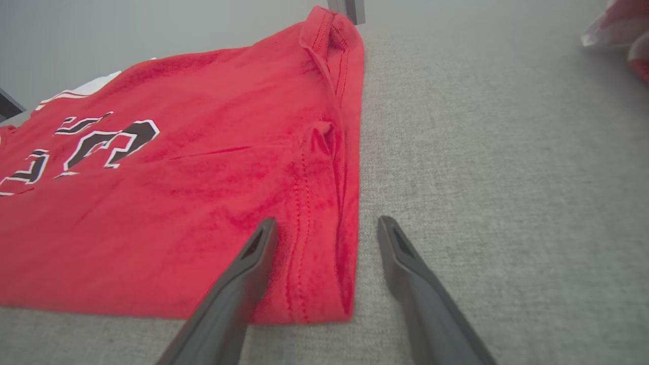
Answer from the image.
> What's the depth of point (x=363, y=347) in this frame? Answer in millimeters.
76 mm
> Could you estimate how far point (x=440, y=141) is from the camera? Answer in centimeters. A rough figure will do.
12 cm
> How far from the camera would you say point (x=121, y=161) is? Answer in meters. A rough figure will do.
0.16 m
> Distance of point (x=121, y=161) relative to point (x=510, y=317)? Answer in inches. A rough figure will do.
8 in
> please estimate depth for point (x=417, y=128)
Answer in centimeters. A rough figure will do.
13 cm
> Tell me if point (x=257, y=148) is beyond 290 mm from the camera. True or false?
false
